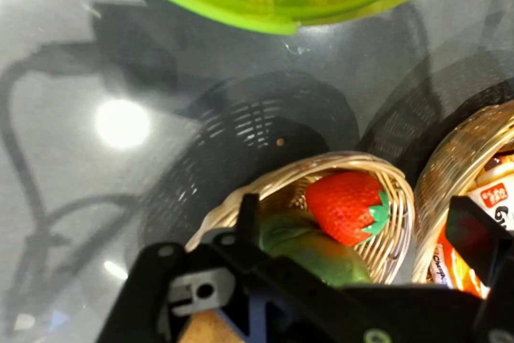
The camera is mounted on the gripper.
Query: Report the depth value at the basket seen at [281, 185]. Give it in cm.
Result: Its depth is about 18cm.
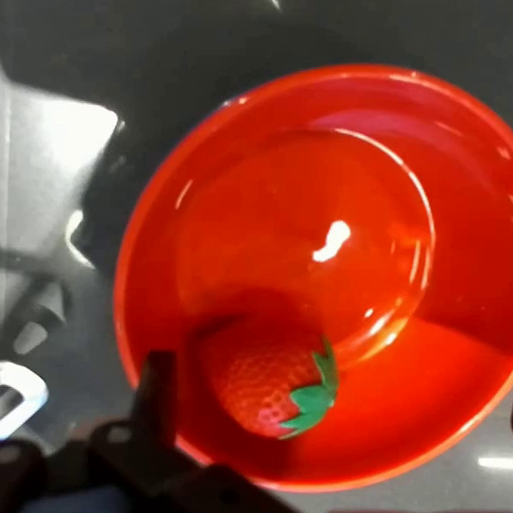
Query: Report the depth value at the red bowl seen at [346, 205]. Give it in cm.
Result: Its depth is about 23cm.
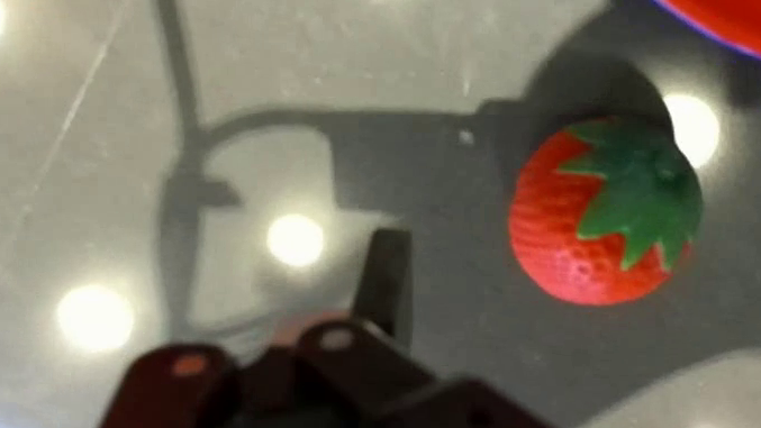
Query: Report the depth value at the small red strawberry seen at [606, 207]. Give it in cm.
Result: Its depth is about 18cm.
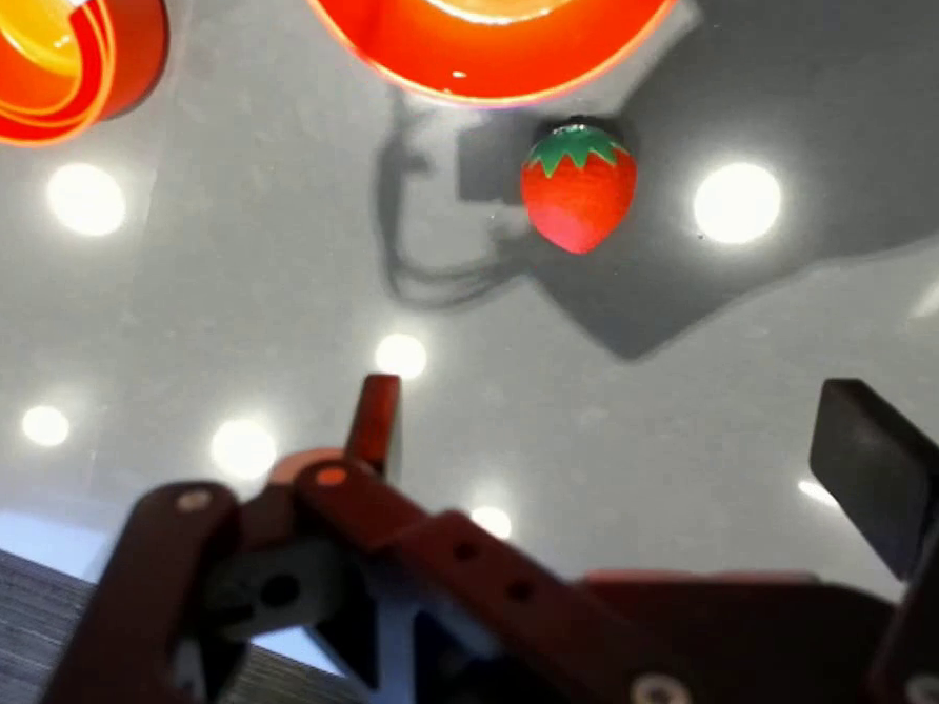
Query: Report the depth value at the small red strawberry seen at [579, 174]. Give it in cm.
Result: Its depth is about 29cm.
